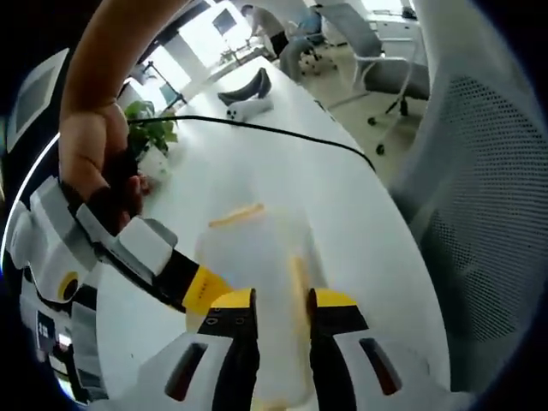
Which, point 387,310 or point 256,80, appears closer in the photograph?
point 387,310

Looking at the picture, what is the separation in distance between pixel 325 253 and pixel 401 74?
1020 mm

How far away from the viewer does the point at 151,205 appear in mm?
479

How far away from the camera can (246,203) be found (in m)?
0.28

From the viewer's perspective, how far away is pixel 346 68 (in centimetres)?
199.7

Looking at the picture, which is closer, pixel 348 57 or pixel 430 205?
pixel 430 205

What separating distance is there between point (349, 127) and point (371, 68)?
627 mm

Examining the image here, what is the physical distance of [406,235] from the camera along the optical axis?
156mm

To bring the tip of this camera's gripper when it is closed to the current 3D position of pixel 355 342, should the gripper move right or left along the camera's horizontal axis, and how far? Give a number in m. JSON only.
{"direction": "right", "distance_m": 0.032}

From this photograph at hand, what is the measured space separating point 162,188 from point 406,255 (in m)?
0.62

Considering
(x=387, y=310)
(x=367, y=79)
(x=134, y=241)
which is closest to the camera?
(x=134, y=241)

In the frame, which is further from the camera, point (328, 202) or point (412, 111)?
point (412, 111)

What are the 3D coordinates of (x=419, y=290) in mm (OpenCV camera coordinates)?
(136, 82, 122)

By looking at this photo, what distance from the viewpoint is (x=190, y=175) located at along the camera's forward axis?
43.4cm

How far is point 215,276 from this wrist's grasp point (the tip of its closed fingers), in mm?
44

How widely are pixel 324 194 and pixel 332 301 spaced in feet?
0.52

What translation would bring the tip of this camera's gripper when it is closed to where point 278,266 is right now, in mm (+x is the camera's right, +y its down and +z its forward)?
(3, 21, 81)

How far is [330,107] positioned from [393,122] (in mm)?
694

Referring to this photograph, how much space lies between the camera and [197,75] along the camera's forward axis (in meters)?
3.67

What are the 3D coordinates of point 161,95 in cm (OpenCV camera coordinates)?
(-130.4, -122.8, 142.7)

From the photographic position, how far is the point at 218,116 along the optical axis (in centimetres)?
59.6

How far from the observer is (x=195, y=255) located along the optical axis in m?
0.28

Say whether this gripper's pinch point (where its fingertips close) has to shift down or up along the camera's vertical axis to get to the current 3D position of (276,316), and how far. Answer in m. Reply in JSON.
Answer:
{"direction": "down", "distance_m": 0.070}

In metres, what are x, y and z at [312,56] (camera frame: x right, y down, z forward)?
(0.679, -3.033, 2.736)

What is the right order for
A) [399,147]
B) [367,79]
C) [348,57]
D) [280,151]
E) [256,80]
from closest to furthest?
[280,151] → [256,80] → [367,79] → [399,147] → [348,57]

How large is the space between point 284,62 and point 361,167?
9.273 ft

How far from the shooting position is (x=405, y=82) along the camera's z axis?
0.58 m
